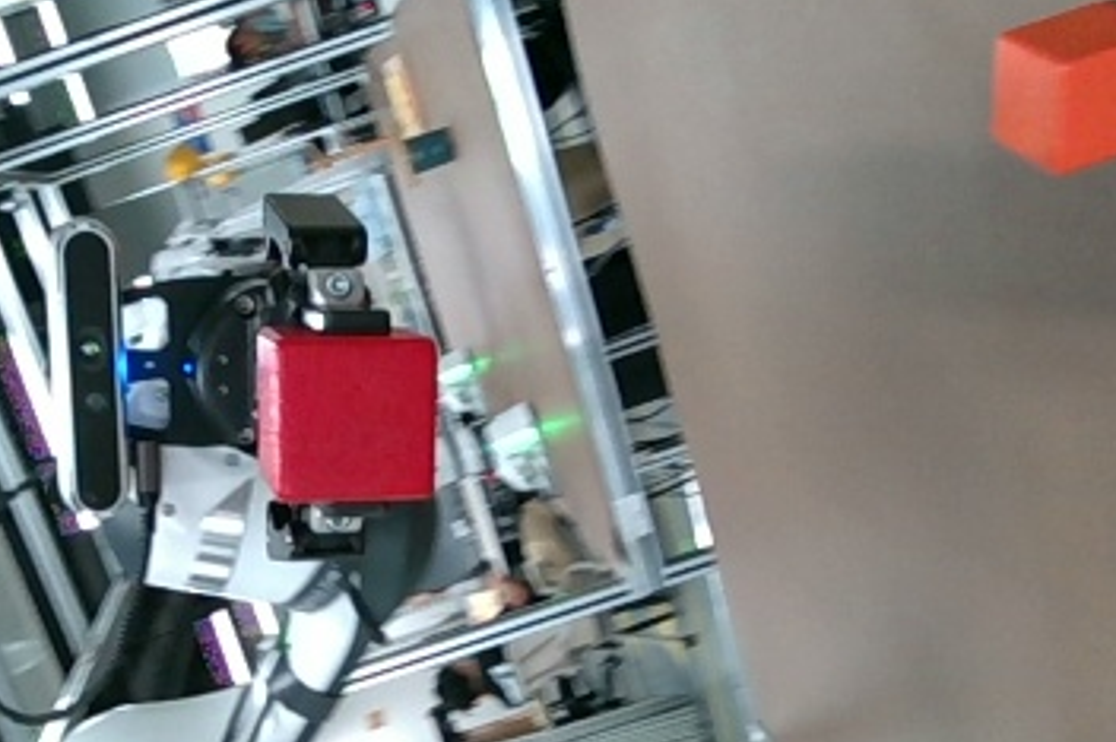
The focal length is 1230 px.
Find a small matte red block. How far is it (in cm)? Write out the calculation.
Pixel: (1082, 74)
Opposite edges: (1085, 7), (1085, 166)
Apparent size = 166 - 7 = 159 px
True size ≈ 6.7 cm
Depth = focal length · true size / apparent size = 1230 · 6.7 / 159 = 51.8 cm
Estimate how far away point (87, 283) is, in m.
0.423
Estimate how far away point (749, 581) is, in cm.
146.0
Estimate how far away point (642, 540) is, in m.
2.254
